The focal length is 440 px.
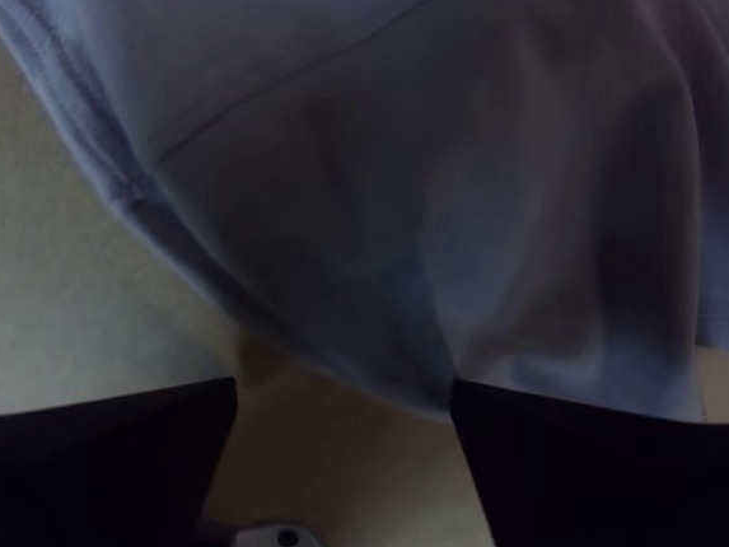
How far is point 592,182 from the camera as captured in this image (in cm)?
10.3

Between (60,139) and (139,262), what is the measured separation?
0.132ft

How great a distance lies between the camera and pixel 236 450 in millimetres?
125

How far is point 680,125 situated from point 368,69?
94 millimetres

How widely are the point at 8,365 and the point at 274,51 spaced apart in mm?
131

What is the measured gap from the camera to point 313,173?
9.9 centimetres

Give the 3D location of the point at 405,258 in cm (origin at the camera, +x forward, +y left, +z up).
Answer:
(10.7, -1.0, 0.4)

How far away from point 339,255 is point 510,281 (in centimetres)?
4.4

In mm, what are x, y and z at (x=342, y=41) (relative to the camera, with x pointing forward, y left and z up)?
(86, 4, 51)

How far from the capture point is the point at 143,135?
91mm

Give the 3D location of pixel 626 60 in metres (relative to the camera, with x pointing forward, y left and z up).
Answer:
(0.098, -0.075, 0.060)

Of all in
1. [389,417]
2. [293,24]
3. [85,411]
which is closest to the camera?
[85,411]

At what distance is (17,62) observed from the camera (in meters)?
0.081

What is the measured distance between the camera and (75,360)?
0.111 metres

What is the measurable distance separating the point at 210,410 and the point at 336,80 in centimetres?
7.9

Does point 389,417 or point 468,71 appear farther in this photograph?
point 389,417

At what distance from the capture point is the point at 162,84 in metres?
0.088

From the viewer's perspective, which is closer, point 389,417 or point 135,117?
point 135,117

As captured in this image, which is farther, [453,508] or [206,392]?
[453,508]

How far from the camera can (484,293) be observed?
10.9 centimetres

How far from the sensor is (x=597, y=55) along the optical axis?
97 mm

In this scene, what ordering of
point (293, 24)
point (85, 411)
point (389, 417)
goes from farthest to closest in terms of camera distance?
point (389, 417) > point (293, 24) > point (85, 411)

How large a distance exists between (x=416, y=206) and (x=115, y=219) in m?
0.076
